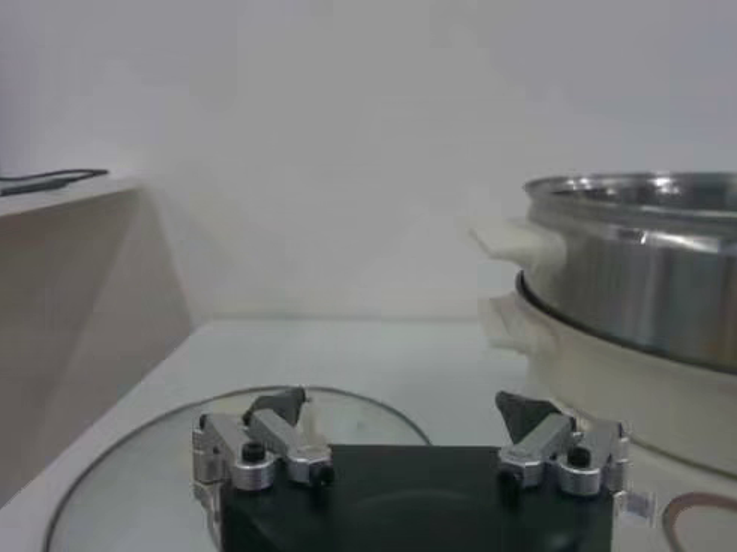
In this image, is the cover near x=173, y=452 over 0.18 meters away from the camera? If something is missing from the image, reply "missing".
Yes
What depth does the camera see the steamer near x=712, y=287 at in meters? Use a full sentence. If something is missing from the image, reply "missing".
The estimated depth of the steamer near x=712, y=287 from the camera is 0.214 meters.
